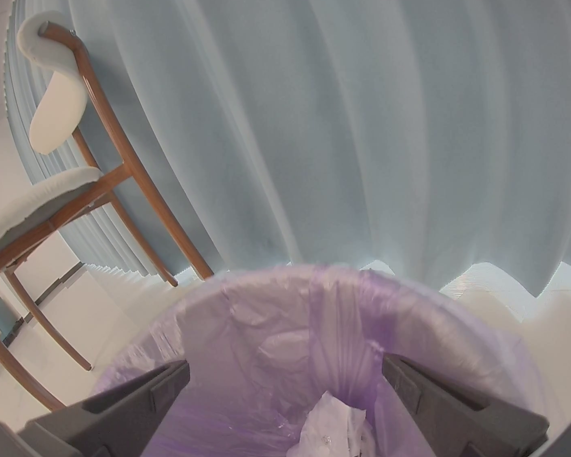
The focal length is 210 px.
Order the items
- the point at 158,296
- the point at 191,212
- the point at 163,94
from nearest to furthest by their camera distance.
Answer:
the point at 163,94
the point at 191,212
the point at 158,296

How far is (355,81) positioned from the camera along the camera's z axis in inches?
9.74

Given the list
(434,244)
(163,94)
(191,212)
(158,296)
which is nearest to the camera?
(434,244)

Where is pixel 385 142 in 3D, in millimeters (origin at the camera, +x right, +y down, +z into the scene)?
(125, -111, 243)

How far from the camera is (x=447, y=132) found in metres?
0.193

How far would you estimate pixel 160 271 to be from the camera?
2.208ft

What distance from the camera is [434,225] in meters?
0.237

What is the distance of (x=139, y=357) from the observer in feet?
0.369

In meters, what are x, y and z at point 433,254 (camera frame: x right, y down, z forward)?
(0.212, 0.031, 0.259)

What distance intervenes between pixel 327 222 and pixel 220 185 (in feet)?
0.723

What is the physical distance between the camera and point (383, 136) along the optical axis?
243mm

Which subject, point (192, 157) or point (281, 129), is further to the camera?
point (192, 157)

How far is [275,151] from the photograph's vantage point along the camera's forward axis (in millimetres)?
300

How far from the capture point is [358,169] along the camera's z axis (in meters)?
0.333

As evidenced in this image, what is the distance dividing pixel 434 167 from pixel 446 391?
233mm

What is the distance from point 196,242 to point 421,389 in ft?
1.584

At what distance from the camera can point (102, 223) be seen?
0.734m

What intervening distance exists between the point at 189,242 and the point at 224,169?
0.555 ft

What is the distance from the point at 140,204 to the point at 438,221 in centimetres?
71.8

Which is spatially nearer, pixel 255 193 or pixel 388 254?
pixel 388 254

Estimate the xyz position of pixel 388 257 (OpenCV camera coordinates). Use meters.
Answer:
(0.187, 0.048, 0.353)

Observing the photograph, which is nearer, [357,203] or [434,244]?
[434,244]

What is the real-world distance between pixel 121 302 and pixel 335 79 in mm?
1090
